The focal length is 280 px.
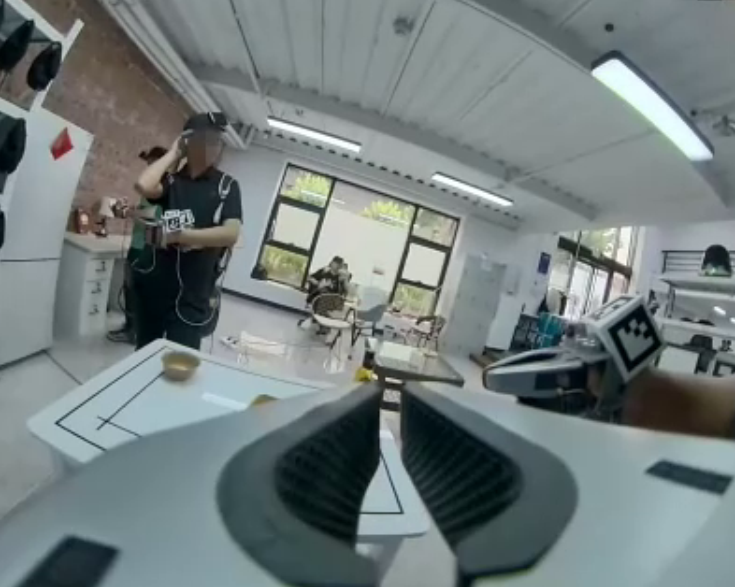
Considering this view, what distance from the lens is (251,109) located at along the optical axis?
130.23 inches

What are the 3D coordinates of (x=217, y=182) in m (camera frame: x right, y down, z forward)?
(-0.751, -0.528, 1.244)

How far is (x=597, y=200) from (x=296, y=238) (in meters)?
4.501

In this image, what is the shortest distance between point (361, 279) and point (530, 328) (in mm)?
3128

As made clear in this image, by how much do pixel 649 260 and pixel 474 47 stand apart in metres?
4.939

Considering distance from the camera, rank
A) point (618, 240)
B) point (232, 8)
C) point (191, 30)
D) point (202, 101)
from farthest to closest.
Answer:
1. point (618, 240)
2. point (202, 101)
3. point (191, 30)
4. point (232, 8)

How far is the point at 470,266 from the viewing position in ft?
14.776

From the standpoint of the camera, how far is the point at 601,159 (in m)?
2.095

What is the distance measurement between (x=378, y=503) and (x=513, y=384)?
479 millimetres

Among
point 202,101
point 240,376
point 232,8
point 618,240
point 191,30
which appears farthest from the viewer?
point 618,240

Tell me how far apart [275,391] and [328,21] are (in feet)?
7.923

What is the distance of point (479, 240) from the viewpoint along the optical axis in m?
4.468

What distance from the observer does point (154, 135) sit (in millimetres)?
2456

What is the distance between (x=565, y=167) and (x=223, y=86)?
401.7cm

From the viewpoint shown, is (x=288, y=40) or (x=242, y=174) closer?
(x=288, y=40)

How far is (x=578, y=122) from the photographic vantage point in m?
1.742

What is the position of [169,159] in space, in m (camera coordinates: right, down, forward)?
(-0.963, -0.601, 1.107)

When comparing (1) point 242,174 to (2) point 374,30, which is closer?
(2) point 374,30

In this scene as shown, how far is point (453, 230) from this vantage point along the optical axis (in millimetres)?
4431

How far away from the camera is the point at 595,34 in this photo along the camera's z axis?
903mm

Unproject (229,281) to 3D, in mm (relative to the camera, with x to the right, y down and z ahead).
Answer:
(-2287, -155, 4463)

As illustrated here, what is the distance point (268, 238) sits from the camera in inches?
172.77

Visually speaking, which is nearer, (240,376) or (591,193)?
(240,376)
